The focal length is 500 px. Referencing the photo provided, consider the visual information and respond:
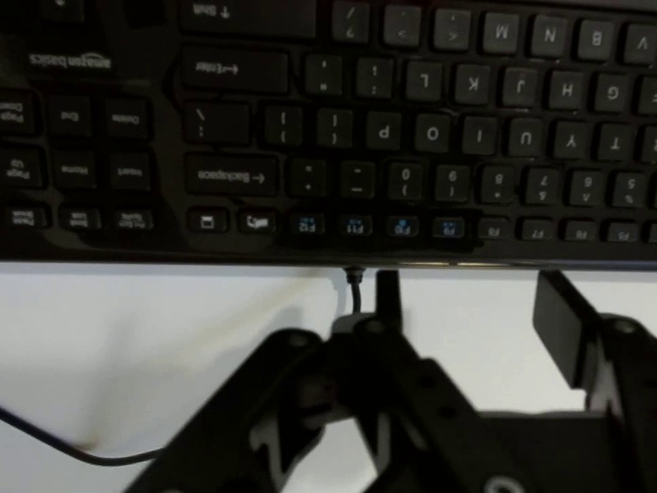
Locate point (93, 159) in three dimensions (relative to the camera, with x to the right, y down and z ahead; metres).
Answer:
(-0.085, -0.031, 0.191)

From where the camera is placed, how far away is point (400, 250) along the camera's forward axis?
0.205m

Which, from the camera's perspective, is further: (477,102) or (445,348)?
(445,348)

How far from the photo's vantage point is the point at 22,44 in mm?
183

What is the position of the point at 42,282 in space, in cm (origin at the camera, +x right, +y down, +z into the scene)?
(-12.5, 1.6, 23.3)

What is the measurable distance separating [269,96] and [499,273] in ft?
0.431

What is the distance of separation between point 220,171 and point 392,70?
0.075 m

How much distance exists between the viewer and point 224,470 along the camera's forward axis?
0.272 feet

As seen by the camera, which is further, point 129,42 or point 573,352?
point 129,42

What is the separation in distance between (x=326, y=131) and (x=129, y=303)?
121 millimetres

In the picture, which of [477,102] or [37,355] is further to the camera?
[37,355]

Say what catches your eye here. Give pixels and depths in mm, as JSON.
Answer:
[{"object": "keyboard", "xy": [234, 240], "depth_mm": 203}]

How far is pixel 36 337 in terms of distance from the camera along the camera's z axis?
239mm

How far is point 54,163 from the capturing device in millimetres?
192

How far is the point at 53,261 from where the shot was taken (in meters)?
0.205

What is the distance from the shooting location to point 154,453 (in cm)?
25.5

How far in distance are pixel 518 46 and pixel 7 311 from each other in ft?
0.796

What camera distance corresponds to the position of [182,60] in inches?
7.24
